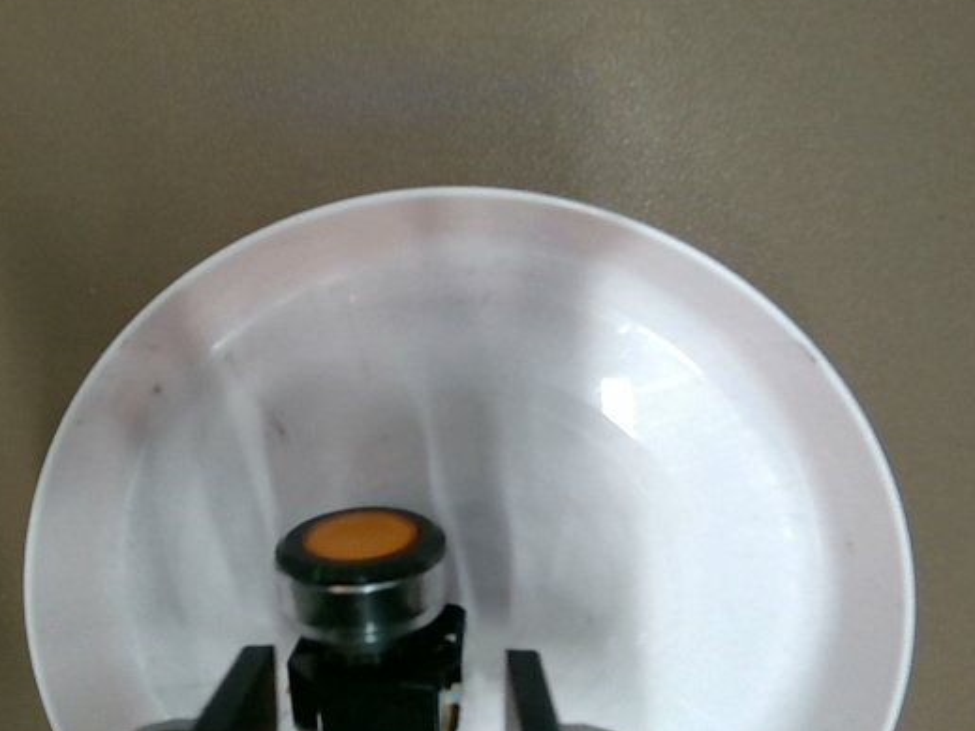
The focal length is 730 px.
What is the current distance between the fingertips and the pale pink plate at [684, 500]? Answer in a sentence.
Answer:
I'd put it at 0.077 metres.
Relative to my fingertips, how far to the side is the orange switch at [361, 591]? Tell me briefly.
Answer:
0.004 metres left to line up with the orange switch.
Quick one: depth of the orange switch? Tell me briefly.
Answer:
About 0.135 metres.
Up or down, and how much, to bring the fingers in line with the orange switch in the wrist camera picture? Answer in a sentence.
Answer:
Nudge it 0.032 metres up.
